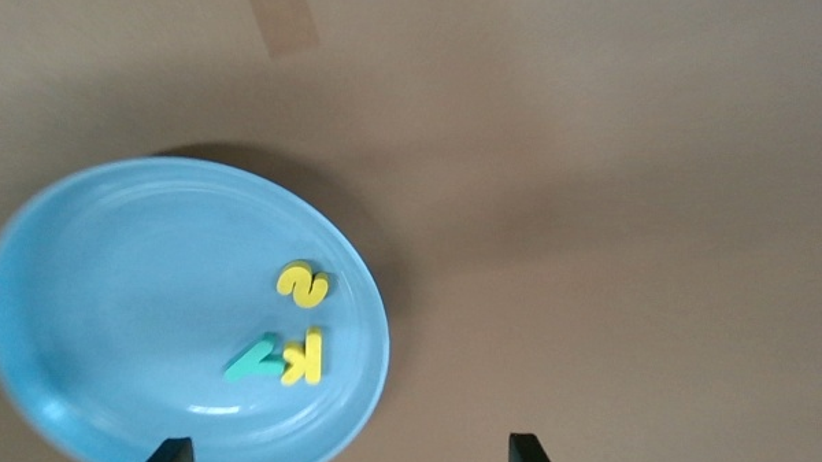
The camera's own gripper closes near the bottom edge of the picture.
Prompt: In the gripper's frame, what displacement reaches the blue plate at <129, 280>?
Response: left: 12.2 cm, up: 3.5 cm, forward: 10.9 cm

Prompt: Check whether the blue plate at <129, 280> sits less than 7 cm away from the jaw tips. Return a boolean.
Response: false

